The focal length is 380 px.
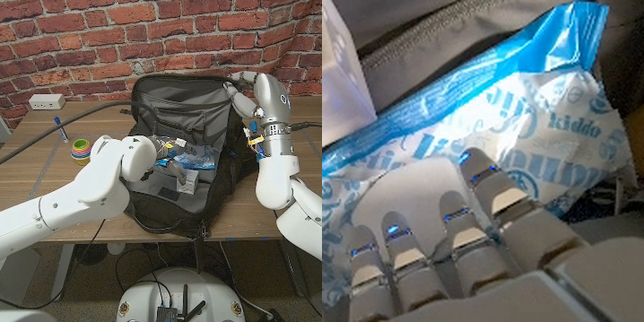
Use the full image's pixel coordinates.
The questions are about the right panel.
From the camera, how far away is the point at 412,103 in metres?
0.214

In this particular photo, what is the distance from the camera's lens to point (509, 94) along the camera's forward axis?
236mm

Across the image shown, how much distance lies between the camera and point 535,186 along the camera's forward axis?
0.817ft

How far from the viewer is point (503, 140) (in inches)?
9.69

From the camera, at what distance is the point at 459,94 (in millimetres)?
222

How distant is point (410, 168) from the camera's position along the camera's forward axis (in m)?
0.234

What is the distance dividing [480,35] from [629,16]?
0.072 m

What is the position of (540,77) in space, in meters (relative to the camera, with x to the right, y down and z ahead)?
(0.028, -0.040, 0.229)

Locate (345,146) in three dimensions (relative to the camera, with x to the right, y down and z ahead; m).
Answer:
(-0.079, -0.008, 0.212)

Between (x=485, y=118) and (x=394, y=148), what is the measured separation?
0.055m

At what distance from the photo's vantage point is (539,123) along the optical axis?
0.246 m

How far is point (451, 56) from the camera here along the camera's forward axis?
0.723 feet

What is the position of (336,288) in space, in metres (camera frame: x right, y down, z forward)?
(-0.103, 0.083, 0.252)

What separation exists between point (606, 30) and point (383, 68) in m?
0.115

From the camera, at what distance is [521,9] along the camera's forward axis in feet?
0.695
